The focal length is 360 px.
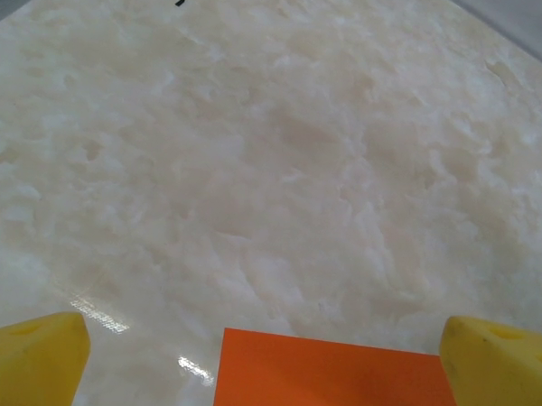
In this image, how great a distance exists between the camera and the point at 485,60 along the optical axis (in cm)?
37.8

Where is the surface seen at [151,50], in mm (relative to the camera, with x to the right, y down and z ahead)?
(-91, -115, 265)

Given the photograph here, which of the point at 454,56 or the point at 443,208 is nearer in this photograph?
the point at 443,208

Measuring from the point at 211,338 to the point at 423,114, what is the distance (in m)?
0.26

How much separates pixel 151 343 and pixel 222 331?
0.04 m

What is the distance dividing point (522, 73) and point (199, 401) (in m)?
0.45

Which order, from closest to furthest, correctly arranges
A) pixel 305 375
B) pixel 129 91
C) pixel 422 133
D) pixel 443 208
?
pixel 305 375 → pixel 129 91 → pixel 443 208 → pixel 422 133

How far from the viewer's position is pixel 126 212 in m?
0.22

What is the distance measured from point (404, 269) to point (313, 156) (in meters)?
0.11

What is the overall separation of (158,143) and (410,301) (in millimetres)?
208

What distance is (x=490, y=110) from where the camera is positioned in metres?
0.35

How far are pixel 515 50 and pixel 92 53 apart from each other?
1.420 ft

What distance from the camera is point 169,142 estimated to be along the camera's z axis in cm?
24.4

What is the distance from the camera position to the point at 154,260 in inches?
8.45

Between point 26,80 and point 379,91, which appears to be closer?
point 26,80

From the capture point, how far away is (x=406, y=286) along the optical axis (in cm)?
25.7

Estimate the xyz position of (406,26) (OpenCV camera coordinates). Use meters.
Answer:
(0.138, -0.179, 0.361)

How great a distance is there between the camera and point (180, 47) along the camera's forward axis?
274 mm

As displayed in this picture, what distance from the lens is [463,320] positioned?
87mm

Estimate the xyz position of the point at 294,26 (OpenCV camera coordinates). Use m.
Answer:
(0.021, -0.158, 0.316)

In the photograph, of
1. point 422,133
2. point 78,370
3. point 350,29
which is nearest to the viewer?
point 78,370

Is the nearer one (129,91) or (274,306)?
(274,306)

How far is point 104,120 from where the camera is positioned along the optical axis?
9.29 inches
